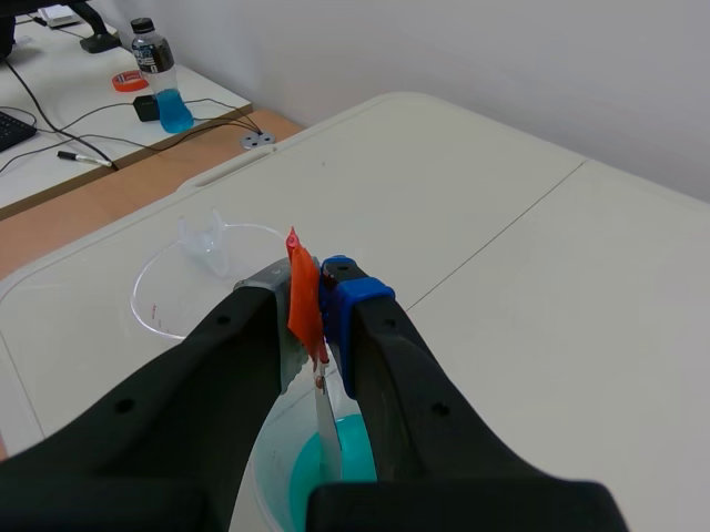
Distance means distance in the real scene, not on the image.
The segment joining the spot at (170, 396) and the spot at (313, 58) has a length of 841 mm.
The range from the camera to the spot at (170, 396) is 67 mm.
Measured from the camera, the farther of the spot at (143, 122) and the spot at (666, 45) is the spot at (143, 122).
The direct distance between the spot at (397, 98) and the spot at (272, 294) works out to 530 mm.
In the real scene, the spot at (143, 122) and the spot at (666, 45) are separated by 971 mm, point to point.
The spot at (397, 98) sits 577 mm from the camera.
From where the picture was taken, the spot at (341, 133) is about 520 mm away.
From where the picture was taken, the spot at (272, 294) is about 103 mm away.
